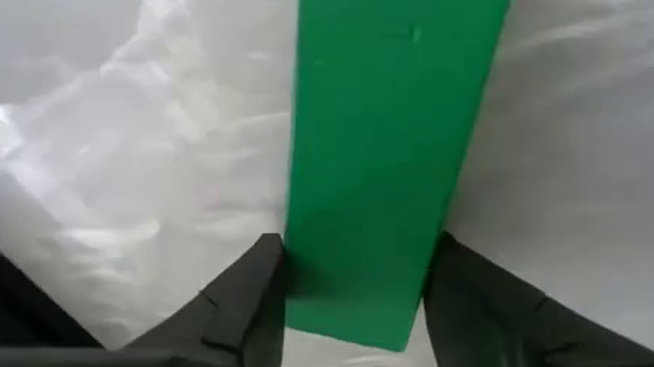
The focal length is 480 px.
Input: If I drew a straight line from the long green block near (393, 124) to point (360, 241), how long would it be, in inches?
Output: 1.0in.
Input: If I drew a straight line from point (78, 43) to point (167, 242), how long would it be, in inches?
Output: 2.2in.
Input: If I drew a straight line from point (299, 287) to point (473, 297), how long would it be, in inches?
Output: 1.5in.
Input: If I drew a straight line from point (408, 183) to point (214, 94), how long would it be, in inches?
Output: 1.8in.
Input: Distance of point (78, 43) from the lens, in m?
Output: 0.100m.
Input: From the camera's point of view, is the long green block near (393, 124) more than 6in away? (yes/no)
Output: No.
